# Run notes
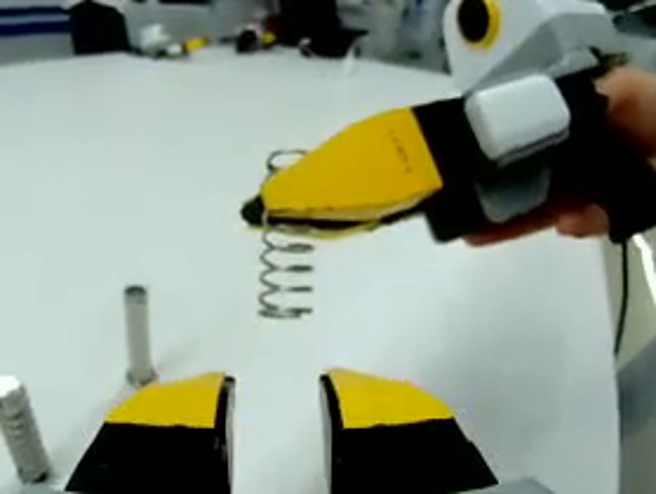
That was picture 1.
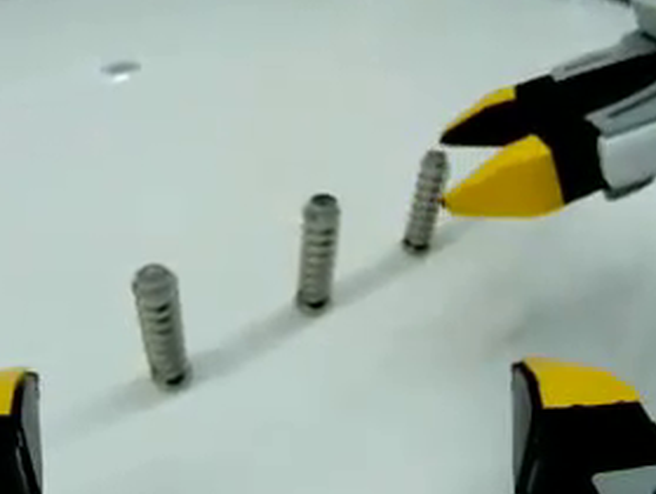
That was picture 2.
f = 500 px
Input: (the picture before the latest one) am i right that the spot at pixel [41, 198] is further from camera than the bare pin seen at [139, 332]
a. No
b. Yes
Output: b.
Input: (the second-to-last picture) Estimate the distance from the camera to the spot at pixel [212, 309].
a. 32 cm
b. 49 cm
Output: a.
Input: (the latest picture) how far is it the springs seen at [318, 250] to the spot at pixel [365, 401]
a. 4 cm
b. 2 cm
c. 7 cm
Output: c.
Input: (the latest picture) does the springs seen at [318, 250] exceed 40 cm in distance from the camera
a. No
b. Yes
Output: a.
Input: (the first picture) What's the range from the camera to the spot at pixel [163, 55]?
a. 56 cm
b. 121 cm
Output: b.
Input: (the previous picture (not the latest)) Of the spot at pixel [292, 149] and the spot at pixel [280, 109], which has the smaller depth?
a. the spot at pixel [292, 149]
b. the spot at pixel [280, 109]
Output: a.
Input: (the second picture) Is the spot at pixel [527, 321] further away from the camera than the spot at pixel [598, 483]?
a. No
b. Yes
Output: b.
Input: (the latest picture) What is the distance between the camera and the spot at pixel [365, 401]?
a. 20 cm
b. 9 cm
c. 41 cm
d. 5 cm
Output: a.
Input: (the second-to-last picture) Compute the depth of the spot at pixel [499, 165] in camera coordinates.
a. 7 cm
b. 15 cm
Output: b.
